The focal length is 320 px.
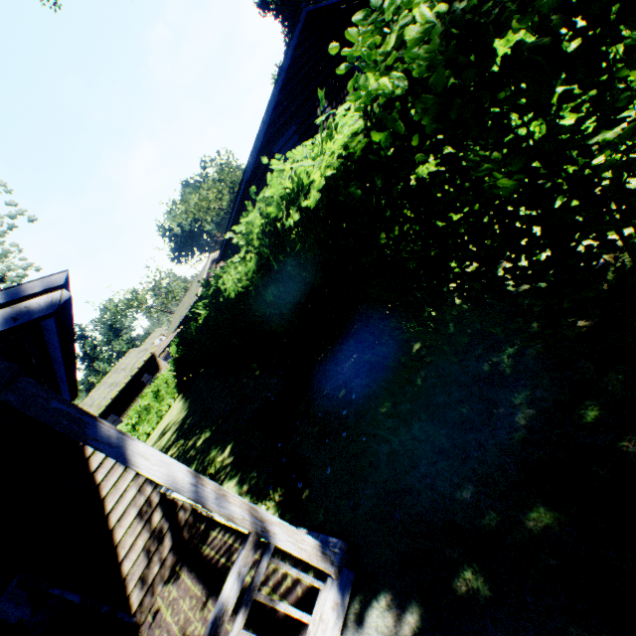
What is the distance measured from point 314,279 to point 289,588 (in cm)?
359

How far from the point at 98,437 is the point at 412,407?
3325 mm

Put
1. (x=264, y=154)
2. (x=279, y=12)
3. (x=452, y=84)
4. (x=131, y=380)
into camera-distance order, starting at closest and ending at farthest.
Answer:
(x=452, y=84) → (x=264, y=154) → (x=131, y=380) → (x=279, y=12)

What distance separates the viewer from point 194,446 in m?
11.7

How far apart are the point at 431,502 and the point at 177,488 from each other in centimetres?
231

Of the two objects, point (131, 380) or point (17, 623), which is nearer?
point (17, 623)

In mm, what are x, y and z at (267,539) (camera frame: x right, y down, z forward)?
(-452, 1990, 2861)

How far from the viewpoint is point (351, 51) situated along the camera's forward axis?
197cm

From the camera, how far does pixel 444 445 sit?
3.33 m

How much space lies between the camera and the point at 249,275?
4.23m

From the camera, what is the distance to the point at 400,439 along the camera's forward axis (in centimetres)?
387

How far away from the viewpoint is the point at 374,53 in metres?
1.94

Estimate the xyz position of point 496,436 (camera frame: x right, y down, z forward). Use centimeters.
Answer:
(166, 110, 296)

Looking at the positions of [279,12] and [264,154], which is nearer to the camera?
[264,154]

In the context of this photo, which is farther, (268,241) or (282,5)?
(282,5)

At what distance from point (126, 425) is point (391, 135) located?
28.1 m

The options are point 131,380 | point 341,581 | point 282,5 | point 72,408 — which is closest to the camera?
point 72,408

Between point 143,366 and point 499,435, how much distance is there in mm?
38916

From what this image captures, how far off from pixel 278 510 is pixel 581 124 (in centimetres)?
576

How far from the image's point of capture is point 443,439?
3.39 metres

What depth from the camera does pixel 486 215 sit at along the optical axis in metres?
2.14

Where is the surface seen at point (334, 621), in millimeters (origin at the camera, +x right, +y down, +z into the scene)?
(146, 2702, 2830)

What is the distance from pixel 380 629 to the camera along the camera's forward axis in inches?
105
